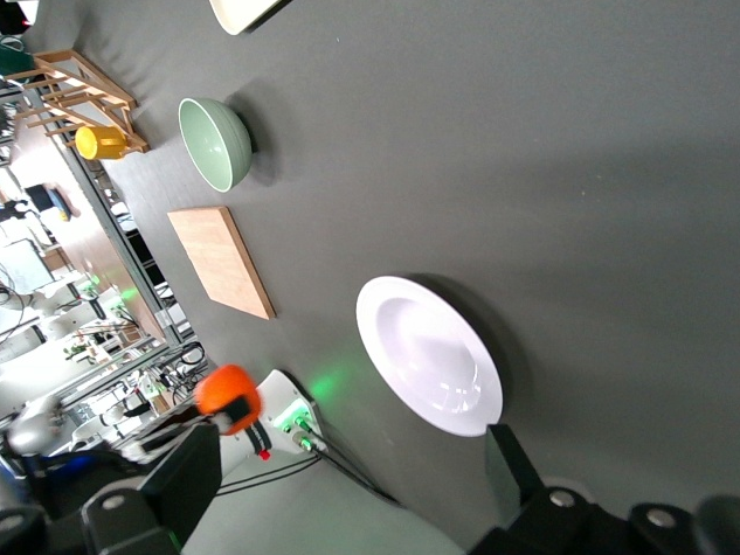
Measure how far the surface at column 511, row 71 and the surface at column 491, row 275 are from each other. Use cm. The vector from the surface at column 511, row 71 to the surface at column 491, row 275 has a length of 19 cm.
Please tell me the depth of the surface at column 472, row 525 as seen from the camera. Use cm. Seen from the camera, the surface at column 472, row 525 lies at a depth of 73 cm.
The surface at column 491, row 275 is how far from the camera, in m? The camera is separated from the surface at column 491, row 275 by 0.44 m.
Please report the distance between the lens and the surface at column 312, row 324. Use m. The surface at column 312, row 324 is at a depth of 0.80 m.
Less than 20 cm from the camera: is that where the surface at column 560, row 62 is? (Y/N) N
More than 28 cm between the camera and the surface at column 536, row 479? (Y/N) N
